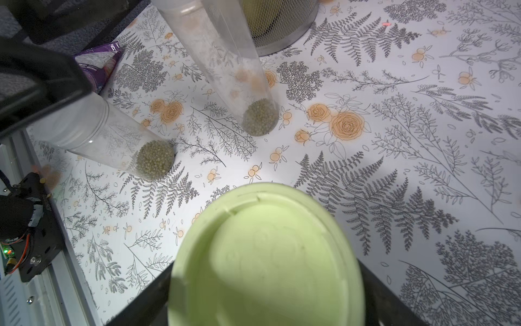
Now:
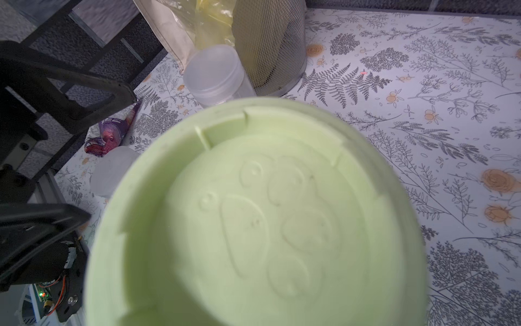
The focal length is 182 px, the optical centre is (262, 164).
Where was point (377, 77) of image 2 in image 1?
[403, 29]
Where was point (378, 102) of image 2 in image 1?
[401, 61]
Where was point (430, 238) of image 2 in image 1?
[447, 225]
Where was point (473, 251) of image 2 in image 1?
[500, 245]
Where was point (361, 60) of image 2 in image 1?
[385, 9]
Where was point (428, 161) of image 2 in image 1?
[455, 134]
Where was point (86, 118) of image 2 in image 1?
moved
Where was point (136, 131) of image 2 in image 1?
[116, 83]
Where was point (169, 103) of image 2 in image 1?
[154, 53]
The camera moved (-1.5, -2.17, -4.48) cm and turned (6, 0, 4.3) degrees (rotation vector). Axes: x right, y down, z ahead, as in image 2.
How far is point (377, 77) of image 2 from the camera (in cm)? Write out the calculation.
Same point in image 1: (403, 29)
Lens distortion: small, but non-square pixels can throw off triangulation
Depth ≈ 32.4 cm
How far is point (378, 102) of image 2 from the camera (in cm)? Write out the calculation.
Same point in image 1: (401, 61)
Lens distortion: small, but non-square pixels can throw off triangulation
Depth ≈ 30.3 cm
